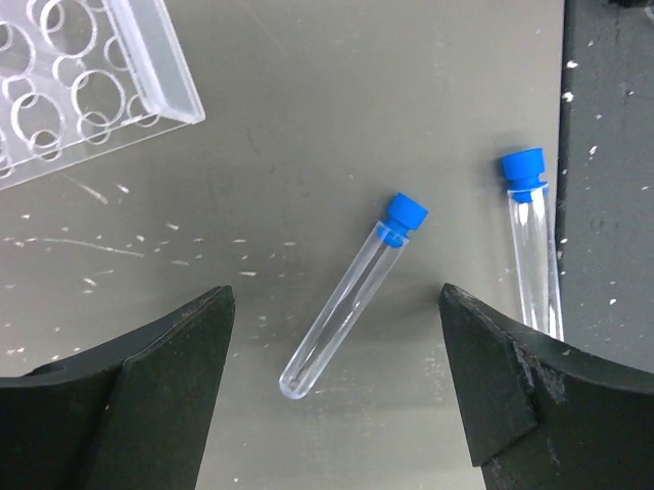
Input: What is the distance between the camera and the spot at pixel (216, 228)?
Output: 149 mm.
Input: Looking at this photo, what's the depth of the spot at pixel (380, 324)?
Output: 155 mm.
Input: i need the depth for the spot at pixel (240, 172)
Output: 144 mm.
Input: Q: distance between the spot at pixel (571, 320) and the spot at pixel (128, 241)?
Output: 172 mm.
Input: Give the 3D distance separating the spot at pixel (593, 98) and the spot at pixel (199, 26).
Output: 137 mm.
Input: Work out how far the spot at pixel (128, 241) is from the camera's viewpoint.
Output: 150 mm.
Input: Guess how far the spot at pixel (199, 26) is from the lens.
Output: 135 mm.
